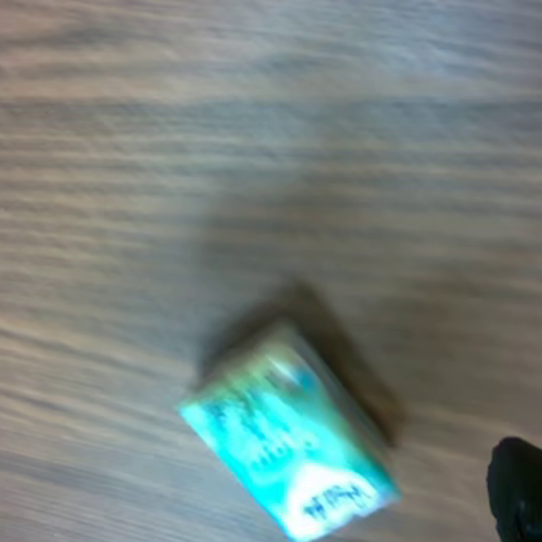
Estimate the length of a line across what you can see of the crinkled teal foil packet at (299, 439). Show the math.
Real size ≈ 5.1 cm
Edges: (244, 485), (349, 398)
Size in the image = √((349 - 244)² + (485 - 398)²) = 136 px
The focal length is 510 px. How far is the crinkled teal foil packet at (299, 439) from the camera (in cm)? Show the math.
Distance = focal length × real size / size in the image = 510 × 5.1 / 136 = 19.1 cm
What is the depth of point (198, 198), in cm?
18.7
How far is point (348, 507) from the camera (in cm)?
18.6
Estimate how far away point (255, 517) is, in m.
0.228
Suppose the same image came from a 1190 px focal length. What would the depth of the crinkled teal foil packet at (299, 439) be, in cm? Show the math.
Distance = focal length × real size / size in the image = 1190 × 5.1 / 136 = 44.6 cm
